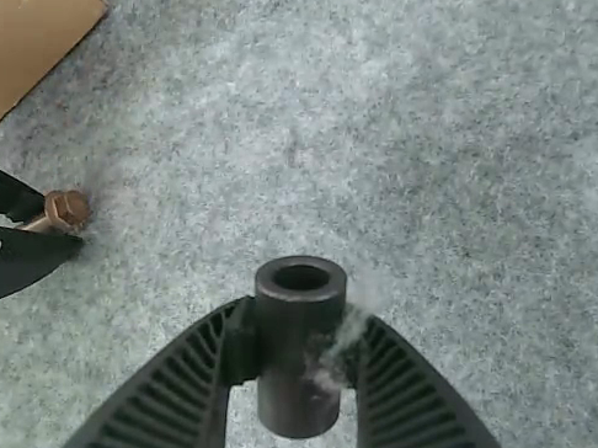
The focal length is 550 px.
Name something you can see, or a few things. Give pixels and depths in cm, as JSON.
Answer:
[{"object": "sleeve", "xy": [300, 387], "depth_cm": 11.9}]

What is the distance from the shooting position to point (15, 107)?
0.924ft

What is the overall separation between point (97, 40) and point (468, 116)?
17.9 cm

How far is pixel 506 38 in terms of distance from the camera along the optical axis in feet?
0.682

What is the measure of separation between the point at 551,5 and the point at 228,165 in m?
0.141

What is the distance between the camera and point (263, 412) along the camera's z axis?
0.127m

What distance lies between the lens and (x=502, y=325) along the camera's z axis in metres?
0.189

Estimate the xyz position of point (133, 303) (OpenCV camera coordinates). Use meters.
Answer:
(-0.069, 0.033, 0.238)

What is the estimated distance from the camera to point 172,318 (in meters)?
0.231

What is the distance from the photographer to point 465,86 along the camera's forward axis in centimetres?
20.9

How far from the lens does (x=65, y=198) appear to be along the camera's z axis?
24.3 centimetres

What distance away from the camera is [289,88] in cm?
23.4

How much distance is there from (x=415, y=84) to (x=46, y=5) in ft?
0.537

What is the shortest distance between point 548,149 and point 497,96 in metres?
0.027

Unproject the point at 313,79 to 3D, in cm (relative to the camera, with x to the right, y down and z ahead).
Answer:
(0.6, -6.0, 23.1)

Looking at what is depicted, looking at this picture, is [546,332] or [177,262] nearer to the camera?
[546,332]

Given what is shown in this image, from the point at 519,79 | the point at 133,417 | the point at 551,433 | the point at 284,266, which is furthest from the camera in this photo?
the point at 519,79

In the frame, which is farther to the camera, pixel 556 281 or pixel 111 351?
pixel 111 351
